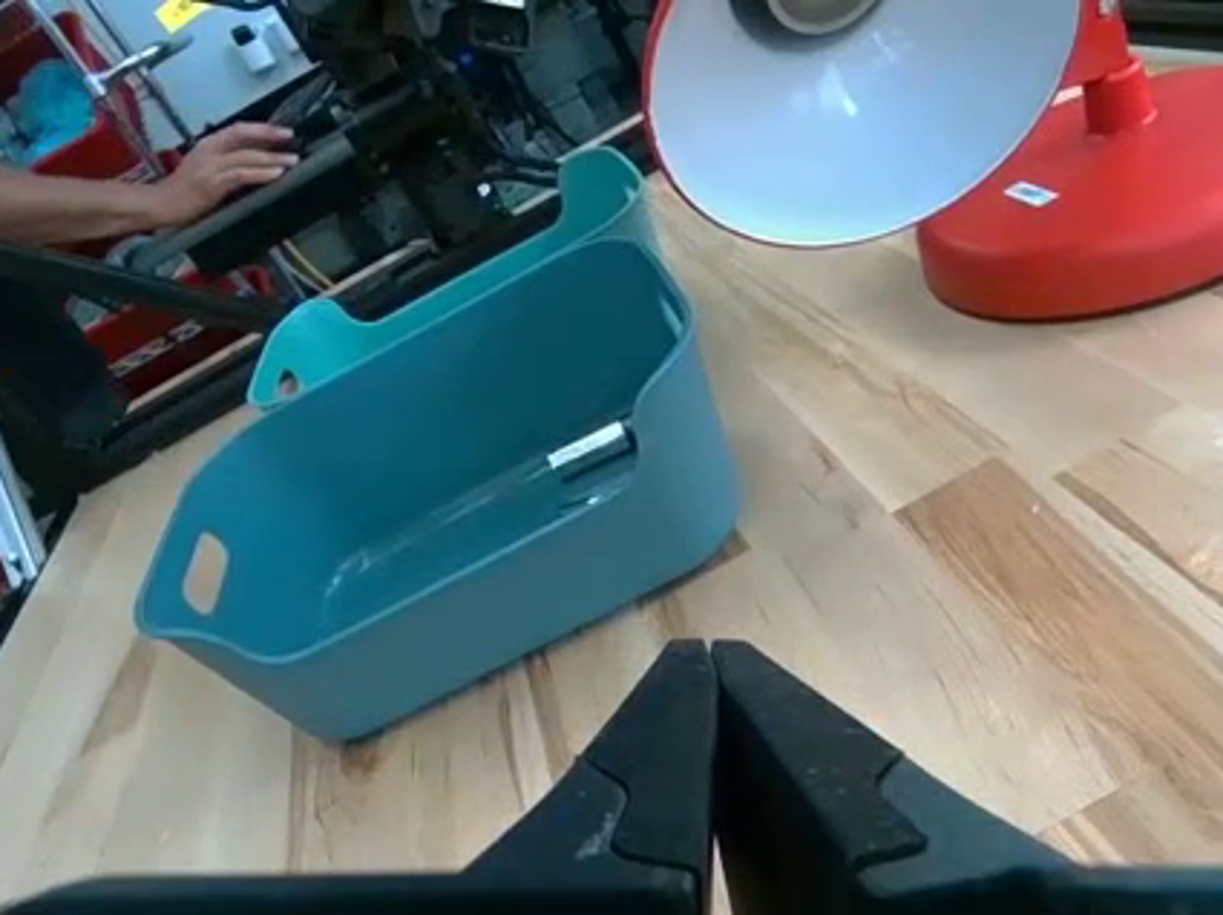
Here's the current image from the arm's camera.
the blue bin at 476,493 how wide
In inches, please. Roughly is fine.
Roughly 7 in.

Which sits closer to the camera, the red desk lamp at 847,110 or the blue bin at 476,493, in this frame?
The red desk lamp.

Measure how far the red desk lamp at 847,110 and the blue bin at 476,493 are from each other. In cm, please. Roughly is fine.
Roughly 22 cm.

